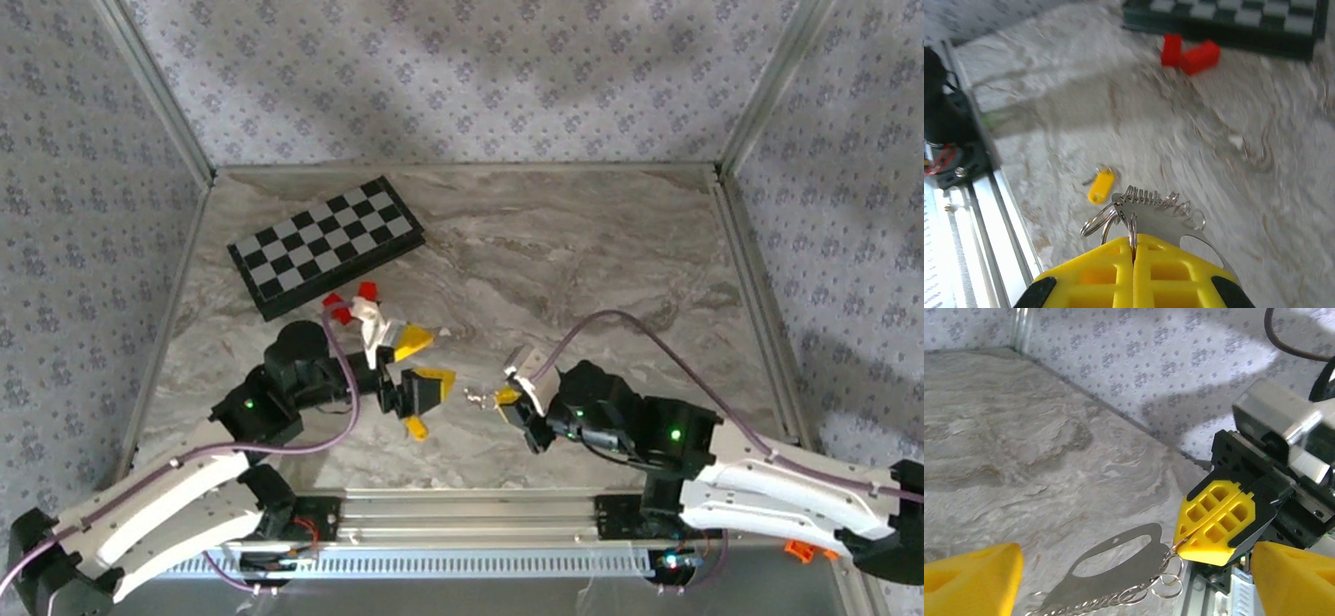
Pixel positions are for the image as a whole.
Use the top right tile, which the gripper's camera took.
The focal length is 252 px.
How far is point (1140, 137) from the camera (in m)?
0.360
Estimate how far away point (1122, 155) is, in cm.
34.6
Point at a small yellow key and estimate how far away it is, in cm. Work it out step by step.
Pixel: (1100, 185)
Edges: (1092, 203), (1110, 169)
Apparent size = √((1110 - 1092)² + (203 - 169)²) = 38 px
Real size ≈ 5.1 cm
Depth = focal length · real size / apparent size = 252 · 5.1 / 38 = 33.8 cm
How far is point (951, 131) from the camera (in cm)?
35.2
